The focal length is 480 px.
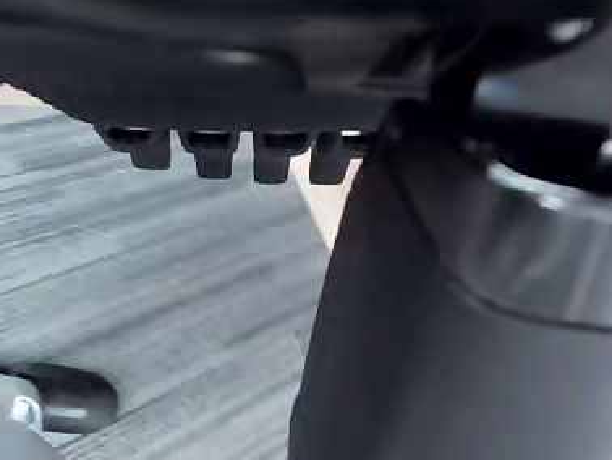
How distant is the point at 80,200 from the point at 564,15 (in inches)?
23.96

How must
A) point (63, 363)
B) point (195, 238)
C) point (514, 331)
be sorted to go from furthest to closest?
1. point (195, 238)
2. point (63, 363)
3. point (514, 331)

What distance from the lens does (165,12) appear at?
0.044 meters

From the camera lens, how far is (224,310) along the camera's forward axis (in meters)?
0.633

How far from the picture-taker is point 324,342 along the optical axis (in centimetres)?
6.3

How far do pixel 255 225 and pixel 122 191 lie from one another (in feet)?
0.621

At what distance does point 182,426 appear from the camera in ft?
1.888

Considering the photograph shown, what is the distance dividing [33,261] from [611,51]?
1.965ft

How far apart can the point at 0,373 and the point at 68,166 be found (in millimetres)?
252

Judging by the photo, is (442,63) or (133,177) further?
(133,177)

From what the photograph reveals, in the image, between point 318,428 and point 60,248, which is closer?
point 318,428

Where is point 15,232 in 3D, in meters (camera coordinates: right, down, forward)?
(-0.339, 0.003, 0.530)

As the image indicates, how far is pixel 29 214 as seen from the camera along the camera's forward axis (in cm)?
54.1

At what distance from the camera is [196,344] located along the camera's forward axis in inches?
23.85

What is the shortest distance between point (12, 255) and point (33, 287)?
4.4cm

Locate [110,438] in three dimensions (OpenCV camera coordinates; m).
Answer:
(-0.224, 0.239, 0.534)

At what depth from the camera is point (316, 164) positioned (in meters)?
0.119

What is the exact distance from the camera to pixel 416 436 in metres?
0.051

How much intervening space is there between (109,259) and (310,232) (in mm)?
295

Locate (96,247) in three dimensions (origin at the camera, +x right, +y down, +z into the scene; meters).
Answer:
(-0.259, 0.021, 0.570)

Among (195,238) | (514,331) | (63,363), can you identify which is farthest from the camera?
(195,238)

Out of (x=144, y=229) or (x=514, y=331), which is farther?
(x=144, y=229)

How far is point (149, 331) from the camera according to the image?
0.580m
